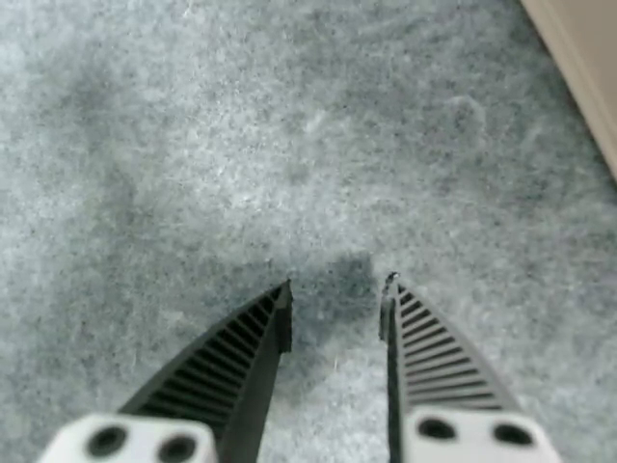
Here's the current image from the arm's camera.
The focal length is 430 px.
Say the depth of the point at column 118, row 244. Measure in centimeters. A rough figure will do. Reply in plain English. The estimated depth of the point at column 118, row 244 from the camera is 15cm.
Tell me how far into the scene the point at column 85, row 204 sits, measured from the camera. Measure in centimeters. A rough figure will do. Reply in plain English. The point at column 85, row 204 has a depth from the camera of 15cm.
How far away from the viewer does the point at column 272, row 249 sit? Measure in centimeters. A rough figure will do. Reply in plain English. The range from the camera to the point at column 272, row 249 is 14cm.
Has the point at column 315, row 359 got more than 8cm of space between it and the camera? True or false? true
